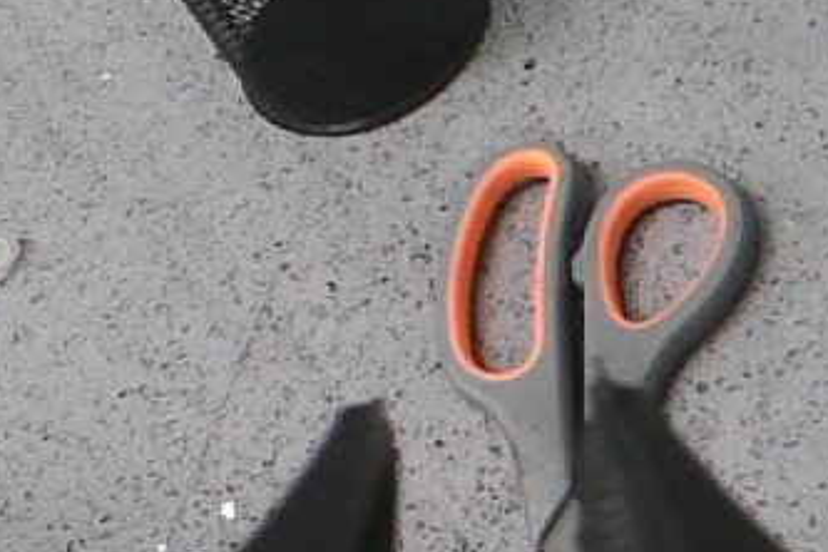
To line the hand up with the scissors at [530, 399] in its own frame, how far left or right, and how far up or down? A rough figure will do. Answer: right 0.01m and down 0.08m
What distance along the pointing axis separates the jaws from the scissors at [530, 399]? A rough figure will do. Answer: roughly 0.14m
